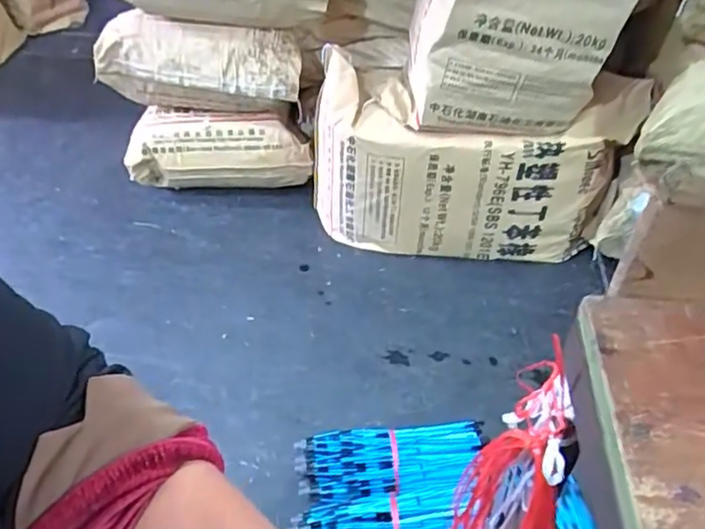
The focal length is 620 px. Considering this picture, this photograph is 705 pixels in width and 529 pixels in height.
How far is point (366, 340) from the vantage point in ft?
4.52

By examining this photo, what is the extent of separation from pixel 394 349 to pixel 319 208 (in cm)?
47.7

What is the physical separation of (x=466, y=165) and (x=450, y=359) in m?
0.44

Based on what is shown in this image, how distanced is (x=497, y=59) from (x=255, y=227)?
796 mm

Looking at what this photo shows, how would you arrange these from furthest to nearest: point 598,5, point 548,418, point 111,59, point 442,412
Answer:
point 111,59
point 442,412
point 598,5
point 548,418

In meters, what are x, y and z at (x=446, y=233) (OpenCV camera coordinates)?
(0.235, -0.078, 1.533)

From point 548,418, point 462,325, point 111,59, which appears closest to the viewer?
point 548,418

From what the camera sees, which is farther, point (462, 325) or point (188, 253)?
point (188, 253)

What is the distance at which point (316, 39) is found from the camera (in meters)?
1.60

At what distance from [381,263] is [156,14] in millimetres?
838

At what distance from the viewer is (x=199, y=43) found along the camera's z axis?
5.139 ft

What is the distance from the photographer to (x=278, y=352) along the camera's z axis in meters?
1.35

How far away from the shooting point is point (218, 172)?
5.721ft

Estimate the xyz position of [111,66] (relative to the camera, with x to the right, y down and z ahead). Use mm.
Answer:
(-635, -524, 1624)

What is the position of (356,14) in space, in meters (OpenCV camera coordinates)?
(0.010, -0.641, 1.576)

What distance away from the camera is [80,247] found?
5.792ft

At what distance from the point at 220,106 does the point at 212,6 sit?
0.898 feet

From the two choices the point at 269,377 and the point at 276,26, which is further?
the point at 276,26

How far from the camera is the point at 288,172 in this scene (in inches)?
67.83

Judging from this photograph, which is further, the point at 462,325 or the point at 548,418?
the point at 462,325

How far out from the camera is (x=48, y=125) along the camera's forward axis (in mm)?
2310

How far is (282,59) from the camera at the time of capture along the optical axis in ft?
5.01

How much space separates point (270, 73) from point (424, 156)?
1.481ft
